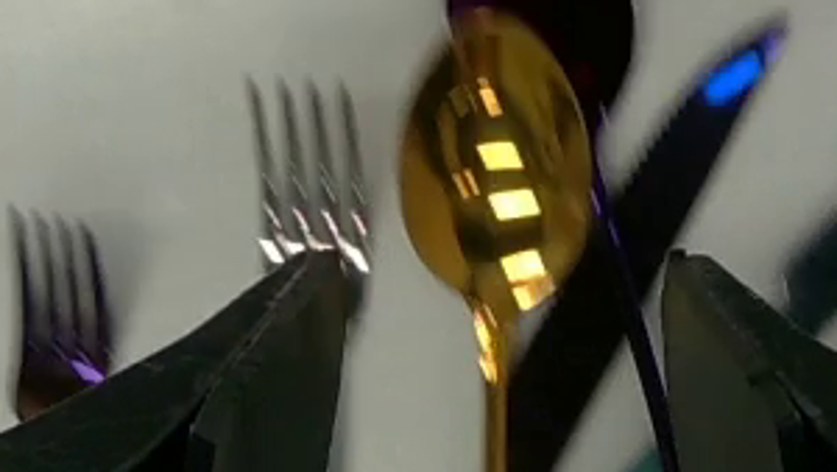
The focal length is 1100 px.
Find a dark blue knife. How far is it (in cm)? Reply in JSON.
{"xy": [662, 157], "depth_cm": 24.1}
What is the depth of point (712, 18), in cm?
23.9
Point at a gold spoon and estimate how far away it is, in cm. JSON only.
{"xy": [495, 157], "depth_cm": 21.4}
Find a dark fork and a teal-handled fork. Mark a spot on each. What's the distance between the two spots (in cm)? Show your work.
Dark fork: pixel (57, 297), depth ≈ 25.1 cm
Teal-handled fork: pixel (299, 171), depth ≈ 24.7 cm
Gap in the image plane ≈ 6.4 cm
Depth gap = 25.1 - 24.7 = 0.4 cm
Distance = √(gap in the image plane² + depth gap²) = √(6.4² + 0.4²) = 6.4 cm
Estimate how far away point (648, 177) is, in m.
0.242
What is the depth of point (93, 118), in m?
0.248
